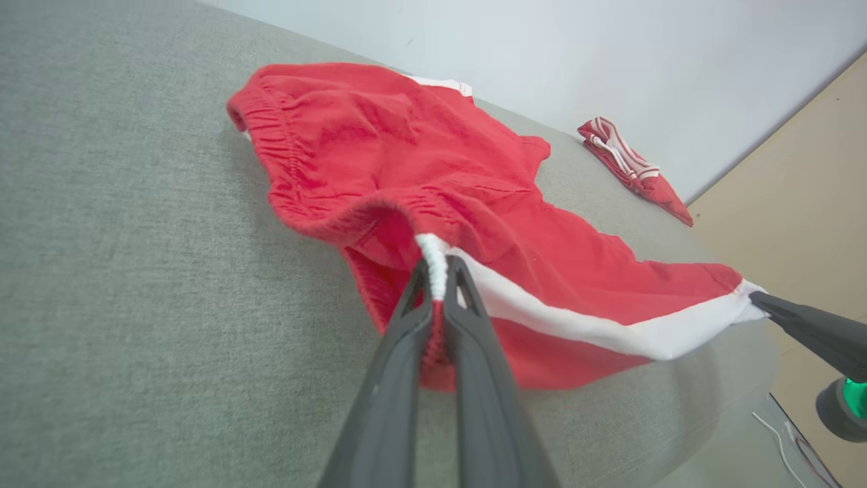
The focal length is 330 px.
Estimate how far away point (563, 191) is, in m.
0.38
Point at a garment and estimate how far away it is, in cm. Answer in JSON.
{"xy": [637, 173], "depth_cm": 50.6}
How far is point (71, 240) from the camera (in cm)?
12.4
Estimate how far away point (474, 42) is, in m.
0.60
